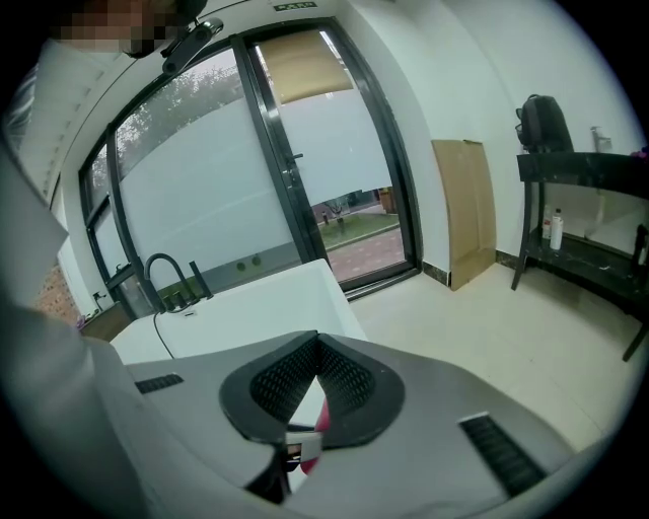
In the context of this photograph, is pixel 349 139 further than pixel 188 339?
Yes

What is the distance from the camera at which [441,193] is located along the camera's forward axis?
2.461 ft

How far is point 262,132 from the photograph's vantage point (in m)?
0.81

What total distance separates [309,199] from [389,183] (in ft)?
1.96

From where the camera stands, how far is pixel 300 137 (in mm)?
866

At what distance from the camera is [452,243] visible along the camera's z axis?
797 mm

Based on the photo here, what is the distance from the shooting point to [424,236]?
1.05 meters

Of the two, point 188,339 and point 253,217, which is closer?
point 188,339

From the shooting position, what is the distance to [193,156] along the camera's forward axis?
0.79m

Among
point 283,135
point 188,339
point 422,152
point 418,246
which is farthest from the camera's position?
point 418,246

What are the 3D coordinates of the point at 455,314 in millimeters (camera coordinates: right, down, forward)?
(806, 343, 716)

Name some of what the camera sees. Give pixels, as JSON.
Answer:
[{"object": "cardboard panel", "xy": [463, 208]}, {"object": "glass door", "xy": [334, 152]}]

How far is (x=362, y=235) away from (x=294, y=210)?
0.52 m

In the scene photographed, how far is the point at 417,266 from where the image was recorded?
118.0cm

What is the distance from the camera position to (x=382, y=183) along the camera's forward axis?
100.5cm

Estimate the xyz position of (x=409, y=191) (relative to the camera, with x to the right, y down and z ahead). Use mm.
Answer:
(638, -487, 979)

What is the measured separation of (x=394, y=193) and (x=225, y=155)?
1227 millimetres

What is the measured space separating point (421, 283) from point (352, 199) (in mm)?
829
